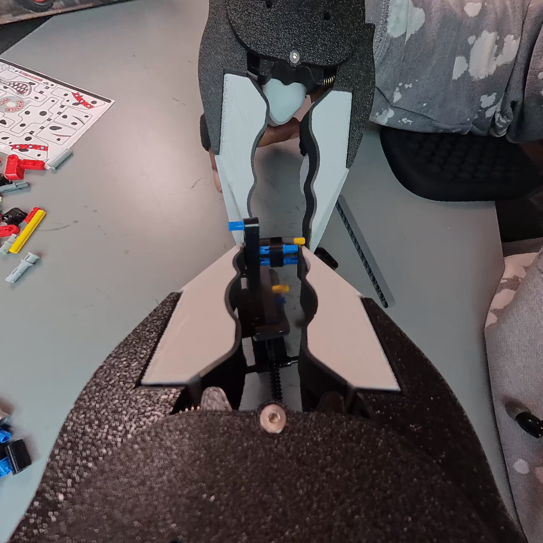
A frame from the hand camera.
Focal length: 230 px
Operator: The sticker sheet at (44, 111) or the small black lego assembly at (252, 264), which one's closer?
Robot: small black lego assembly
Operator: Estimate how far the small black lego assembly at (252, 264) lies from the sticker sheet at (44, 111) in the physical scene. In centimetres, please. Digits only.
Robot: 28.3
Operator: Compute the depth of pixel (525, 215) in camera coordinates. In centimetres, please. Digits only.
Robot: 34.7
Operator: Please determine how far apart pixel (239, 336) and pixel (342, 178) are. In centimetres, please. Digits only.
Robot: 12.0
